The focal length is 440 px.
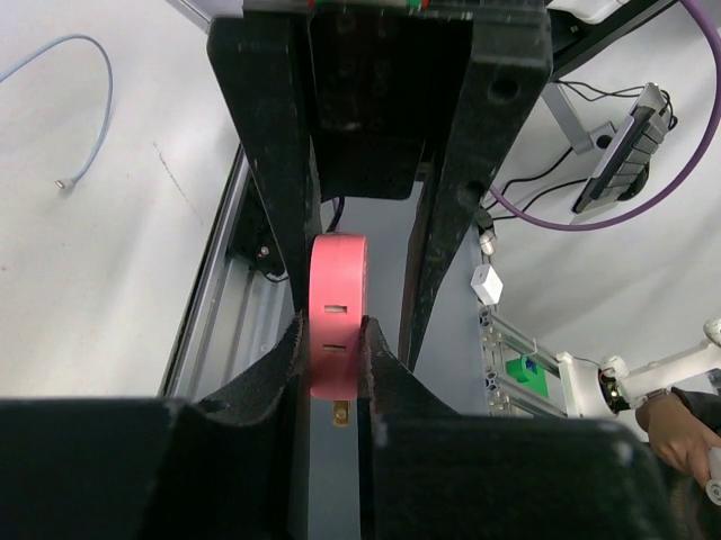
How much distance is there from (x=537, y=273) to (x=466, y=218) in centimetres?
116.7

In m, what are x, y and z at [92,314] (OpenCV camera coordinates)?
(-0.215, 0.034, 0.353)

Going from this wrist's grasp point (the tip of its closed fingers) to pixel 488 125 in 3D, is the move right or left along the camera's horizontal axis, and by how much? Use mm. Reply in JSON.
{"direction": "right", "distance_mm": 41}

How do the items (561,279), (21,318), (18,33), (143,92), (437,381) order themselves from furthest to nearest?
(561,279) > (437,381) > (143,92) > (18,33) > (21,318)

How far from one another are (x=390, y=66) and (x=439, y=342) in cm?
60.6

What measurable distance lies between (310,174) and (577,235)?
3.661ft

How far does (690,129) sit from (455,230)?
2.934 feet

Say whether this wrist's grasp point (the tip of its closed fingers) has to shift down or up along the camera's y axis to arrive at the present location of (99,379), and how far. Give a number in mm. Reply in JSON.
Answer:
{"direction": "down", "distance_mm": 66}

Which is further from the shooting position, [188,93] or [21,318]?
[188,93]

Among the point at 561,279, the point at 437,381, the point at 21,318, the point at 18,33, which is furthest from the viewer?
the point at 561,279

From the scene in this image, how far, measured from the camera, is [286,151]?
0.128 m

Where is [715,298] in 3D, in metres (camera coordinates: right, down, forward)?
(0.929, 0.067, 1.134)

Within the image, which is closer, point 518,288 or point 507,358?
point 507,358

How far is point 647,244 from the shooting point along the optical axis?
1.074 m

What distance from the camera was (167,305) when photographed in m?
0.401

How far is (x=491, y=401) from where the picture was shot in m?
0.727

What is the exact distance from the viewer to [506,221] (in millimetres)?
1096

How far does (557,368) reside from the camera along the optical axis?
0.942 metres

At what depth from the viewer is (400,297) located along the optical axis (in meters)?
0.666

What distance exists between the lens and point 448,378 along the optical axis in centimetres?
67.4

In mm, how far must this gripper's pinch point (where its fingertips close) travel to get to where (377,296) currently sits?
483

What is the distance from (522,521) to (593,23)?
45.6cm

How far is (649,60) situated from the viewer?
2.326ft

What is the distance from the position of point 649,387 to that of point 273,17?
0.955 metres

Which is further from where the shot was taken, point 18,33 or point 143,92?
point 143,92

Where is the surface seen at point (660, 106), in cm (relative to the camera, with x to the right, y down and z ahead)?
(38.2, -21.1, 55.1)

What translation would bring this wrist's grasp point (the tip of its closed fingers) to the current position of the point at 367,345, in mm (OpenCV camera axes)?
(8, 2, -31)
